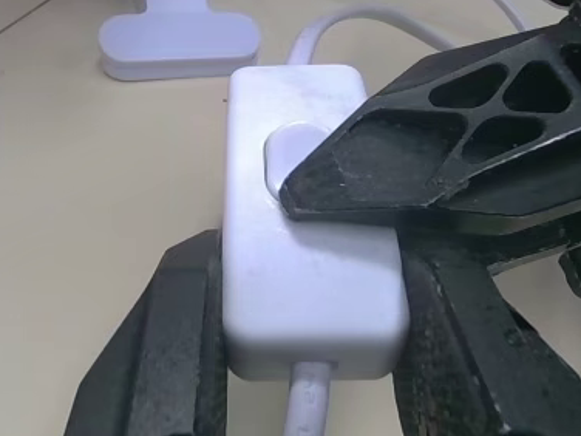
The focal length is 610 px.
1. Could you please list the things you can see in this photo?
A white box with a button and a cord, black gripper fingers, a pale rounded object and a beige surface.
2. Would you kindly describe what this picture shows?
Black gripper fingers surround a white corded box, with one of them resting on its button, above a beige surface with a pale rounded object in the background.
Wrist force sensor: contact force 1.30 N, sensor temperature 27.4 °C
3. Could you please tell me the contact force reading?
The contact force reading is 1.30 N.
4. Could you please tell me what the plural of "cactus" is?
Cacti or cactuses
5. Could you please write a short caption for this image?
A black gripper touching the button on a white corded box.
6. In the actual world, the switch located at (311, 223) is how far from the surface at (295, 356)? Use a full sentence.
Measured point to point, the switch located at (311, 223) and the surface at (295, 356) are 1.7 centimetres apart.
